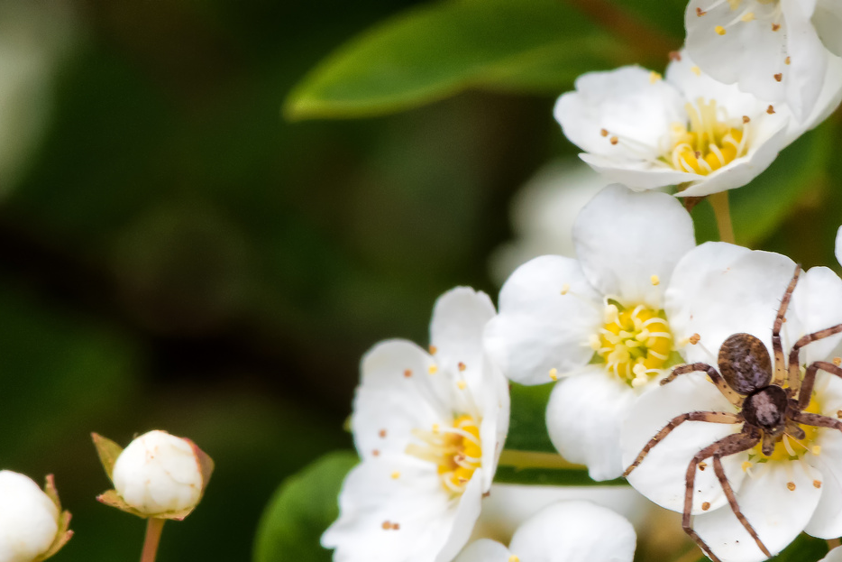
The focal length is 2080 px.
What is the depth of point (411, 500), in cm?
8.4
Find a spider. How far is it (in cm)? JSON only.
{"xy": [767, 406], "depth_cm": 7.5}
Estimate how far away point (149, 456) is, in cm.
7.6
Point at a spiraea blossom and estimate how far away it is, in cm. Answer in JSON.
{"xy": [800, 455], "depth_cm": 7.5}
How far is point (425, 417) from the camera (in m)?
0.085
